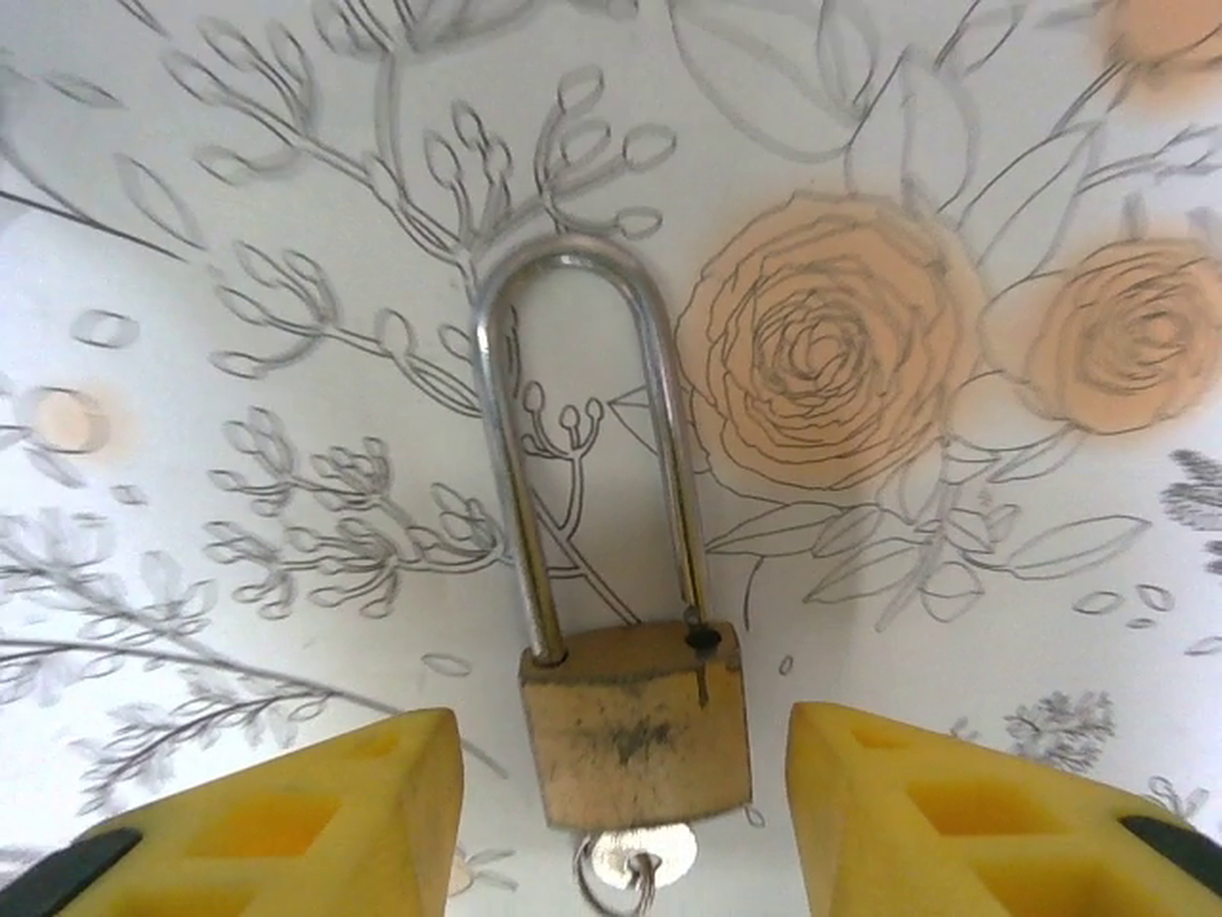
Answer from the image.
Q: Sorting the brass padlock and the shackle by pixel row counted from the top, largest first, which ends up first in the list: the shackle or the brass padlock?
1. the shackle
2. the brass padlock
A: 2.
Q: In a coordinate system for this image where y increases upward, would the shackle get a lower y value than the brass padlock?
1. yes
2. no
A: 2.
